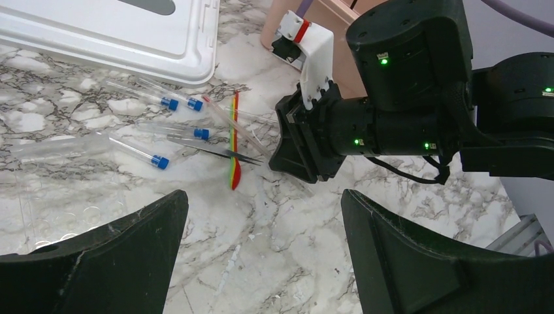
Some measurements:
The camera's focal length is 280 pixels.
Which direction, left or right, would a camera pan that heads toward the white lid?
Left.

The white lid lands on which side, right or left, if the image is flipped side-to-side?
Right.

